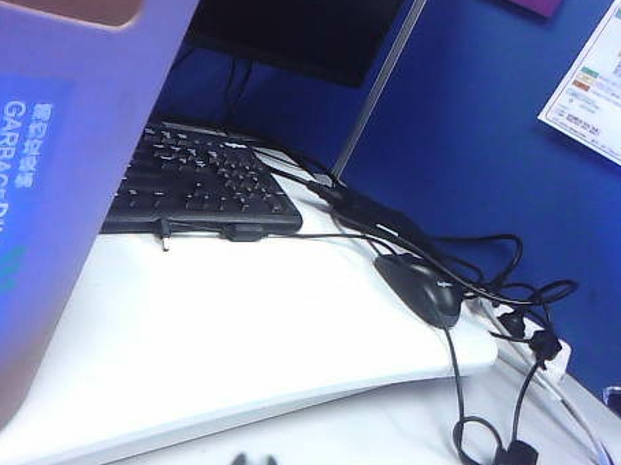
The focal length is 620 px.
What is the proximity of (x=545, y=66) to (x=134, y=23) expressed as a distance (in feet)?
2.34

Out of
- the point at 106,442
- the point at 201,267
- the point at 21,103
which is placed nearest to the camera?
the point at 21,103

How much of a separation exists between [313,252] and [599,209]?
0.37 meters

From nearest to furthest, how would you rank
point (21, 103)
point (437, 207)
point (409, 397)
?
point (21, 103) < point (409, 397) < point (437, 207)

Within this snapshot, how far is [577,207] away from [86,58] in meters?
0.70

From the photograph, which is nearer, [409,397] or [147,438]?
[147,438]

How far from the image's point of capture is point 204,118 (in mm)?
818

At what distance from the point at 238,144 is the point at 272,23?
14.0 cm

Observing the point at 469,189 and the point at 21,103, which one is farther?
the point at 469,189

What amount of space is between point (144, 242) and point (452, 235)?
0.52 m

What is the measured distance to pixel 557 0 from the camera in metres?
0.79

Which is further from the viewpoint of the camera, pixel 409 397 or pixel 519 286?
pixel 519 286

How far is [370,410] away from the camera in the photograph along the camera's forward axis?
21.15 inches

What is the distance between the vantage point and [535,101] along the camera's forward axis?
0.81 meters

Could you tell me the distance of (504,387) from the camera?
2.180 ft

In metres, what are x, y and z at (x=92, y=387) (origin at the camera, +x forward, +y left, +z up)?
(0.361, 0.125, -0.089)

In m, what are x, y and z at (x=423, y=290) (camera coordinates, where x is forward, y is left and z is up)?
(0.601, -0.109, -0.056)

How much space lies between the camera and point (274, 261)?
57.4cm

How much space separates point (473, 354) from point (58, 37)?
19.38 inches

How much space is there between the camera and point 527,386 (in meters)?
0.65

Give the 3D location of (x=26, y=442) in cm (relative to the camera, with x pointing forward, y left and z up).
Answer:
(31.4, 14.1, -10.4)

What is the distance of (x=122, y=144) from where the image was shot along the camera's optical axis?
0.24 meters

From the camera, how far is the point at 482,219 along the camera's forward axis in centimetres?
86.1
